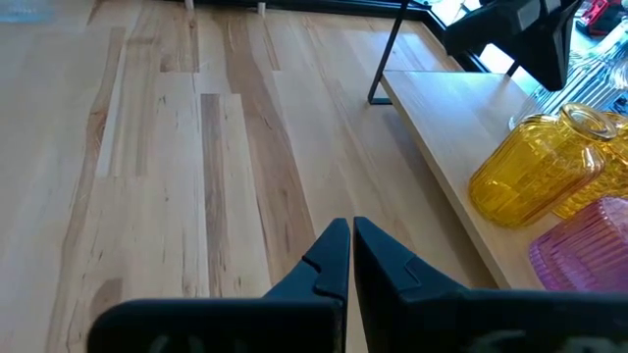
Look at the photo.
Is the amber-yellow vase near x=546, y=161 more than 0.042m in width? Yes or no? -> Yes.
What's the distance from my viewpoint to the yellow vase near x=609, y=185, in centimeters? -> About 24.5cm.
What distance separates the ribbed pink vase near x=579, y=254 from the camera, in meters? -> About 0.212m.
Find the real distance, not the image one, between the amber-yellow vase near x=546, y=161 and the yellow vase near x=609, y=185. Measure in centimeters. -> About 7.8cm.
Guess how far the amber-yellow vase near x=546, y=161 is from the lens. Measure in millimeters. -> About 216mm.
